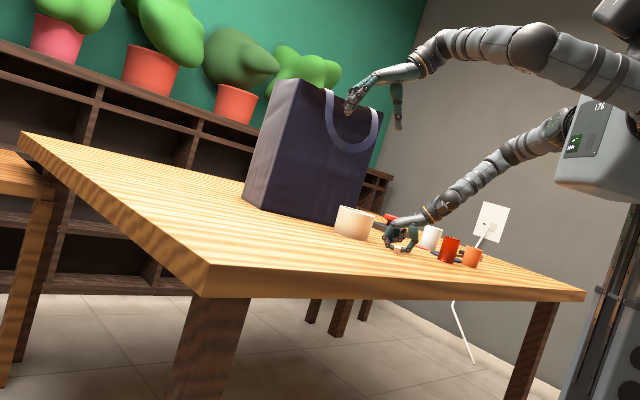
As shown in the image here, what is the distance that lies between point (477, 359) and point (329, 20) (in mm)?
2530

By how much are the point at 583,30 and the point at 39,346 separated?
3.428m

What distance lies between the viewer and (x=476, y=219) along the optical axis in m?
3.247

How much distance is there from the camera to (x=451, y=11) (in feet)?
12.060

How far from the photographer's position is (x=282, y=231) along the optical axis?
3.561 ft

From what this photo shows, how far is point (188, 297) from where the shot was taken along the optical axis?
2.638 metres

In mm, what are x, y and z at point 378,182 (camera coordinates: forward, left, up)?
(3559, -454, 136)

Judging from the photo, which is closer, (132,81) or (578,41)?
(578,41)

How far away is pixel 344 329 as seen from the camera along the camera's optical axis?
9.010 ft

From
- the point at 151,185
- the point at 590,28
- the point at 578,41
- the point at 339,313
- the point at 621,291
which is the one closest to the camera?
the point at 578,41

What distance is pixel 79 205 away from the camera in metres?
2.278

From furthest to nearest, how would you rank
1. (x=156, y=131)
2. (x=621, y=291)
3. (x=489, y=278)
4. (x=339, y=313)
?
(x=339, y=313) → (x=156, y=131) → (x=489, y=278) → (x=621, y=291)

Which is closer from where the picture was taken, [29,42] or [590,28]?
[29,42]

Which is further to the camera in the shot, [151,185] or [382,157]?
[382,157]

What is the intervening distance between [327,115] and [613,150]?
2.271 feet

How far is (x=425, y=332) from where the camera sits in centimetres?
335.7

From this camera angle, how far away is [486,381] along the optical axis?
2.757m

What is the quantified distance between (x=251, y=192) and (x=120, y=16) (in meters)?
1.492

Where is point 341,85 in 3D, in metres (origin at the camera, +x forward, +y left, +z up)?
(3.448, -0.162, 0.861)

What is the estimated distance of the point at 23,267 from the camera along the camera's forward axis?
1.356 meters

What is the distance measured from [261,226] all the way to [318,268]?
29.9 cm

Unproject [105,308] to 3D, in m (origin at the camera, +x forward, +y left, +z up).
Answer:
(2.170, 1.015, -0.514)

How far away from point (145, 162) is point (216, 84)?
1.100m
